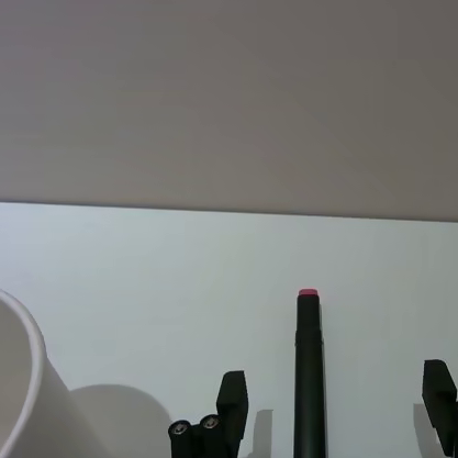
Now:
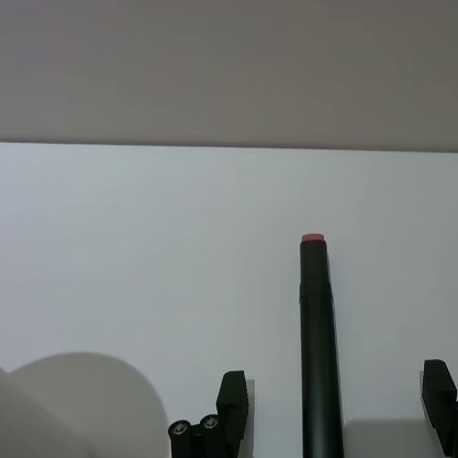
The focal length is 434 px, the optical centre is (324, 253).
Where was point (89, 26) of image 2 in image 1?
[134, 118]
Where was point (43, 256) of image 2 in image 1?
[80, 302]
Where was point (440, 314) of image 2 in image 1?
[415, 359]
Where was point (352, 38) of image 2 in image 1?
[343, 130]
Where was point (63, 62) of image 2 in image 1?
[109, 143]
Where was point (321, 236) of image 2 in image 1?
[314, 291]
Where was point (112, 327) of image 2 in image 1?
[137, 364]
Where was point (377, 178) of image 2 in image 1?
[365, 241]
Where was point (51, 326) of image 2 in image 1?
[85, 362]
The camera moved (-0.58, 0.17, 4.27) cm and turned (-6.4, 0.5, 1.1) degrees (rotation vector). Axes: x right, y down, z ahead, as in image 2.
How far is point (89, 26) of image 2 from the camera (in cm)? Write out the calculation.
Same point in image 1: (134, 118)
Lens distortion: small
Without the rotation = (134, 118) rotated by (6.4, -0.5, -1.1) degrees = (118, 66)
Shift in y = 66 - 26 = 40 px
Pixels from centre = 66 - 253 = -187 px
Depth = (focal length · move down - pixels from centre · move ahead) / shift = (434 · 0.17 - (-187) · 4.27) / 40 = (73.78 - (-798.49)) / 40 = 872.27 / 40 = 21.8 cm
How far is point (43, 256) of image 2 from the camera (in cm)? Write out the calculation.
Same point in image 1: (80, 302)
Lens distortion: small
Without the rotation = (80, 302) rotated by (6.4, -0.5, -1.1) degrees = (77, 258)
Shift in x = 77 - 43 = 34 px
Pixels from centre = 77 - 324 = -247 px
Depth = (focal length · move right - pixels from centre · move ahead) / shift = (434 · (-0.58) - (-247) · 4.27) / 34 = (-251.72 - (-1054.69)) / 34 = 802.97 / 34 = 23.6 cm
